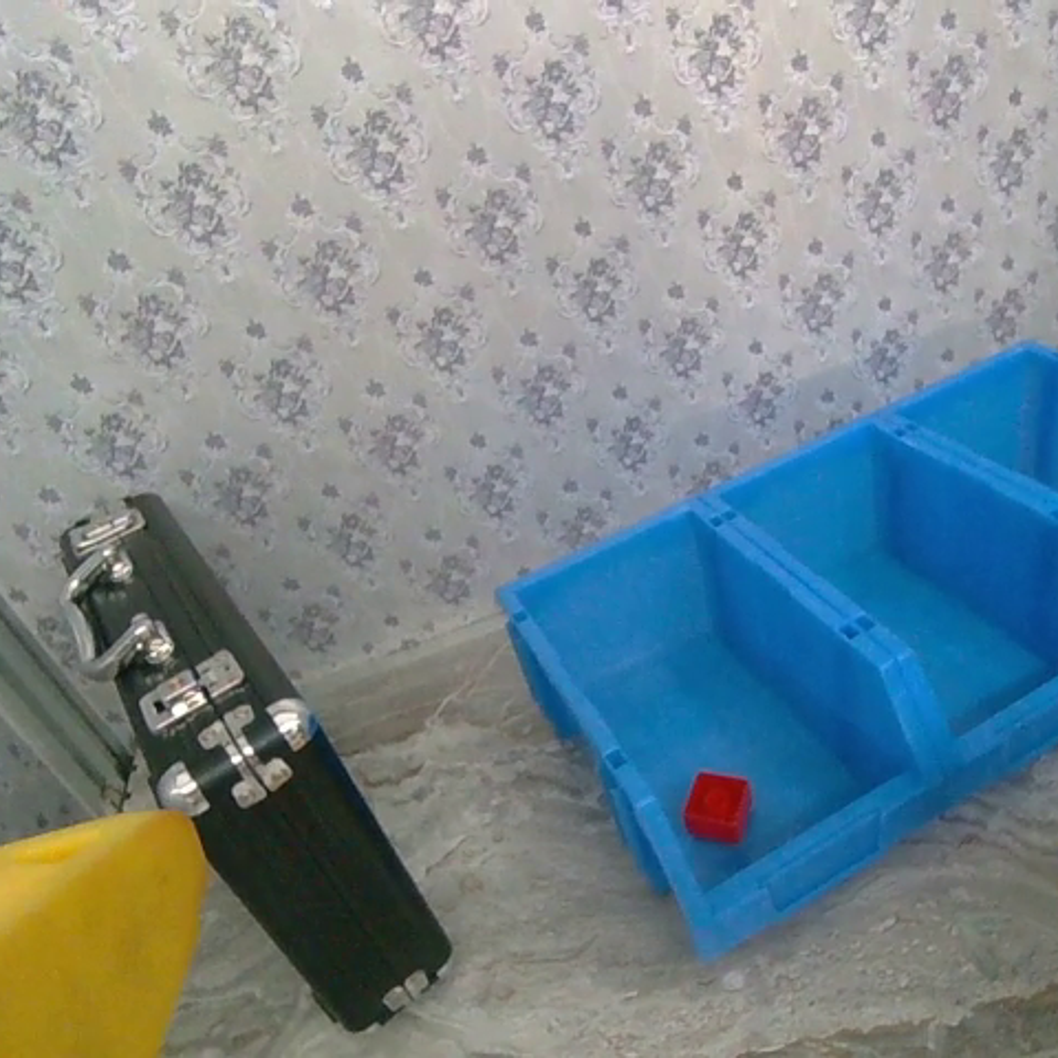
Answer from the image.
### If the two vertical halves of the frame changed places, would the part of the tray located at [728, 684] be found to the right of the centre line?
No.

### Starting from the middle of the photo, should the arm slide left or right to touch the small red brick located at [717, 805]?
Right.

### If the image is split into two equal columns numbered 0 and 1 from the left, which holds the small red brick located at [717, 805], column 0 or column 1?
Column 1.

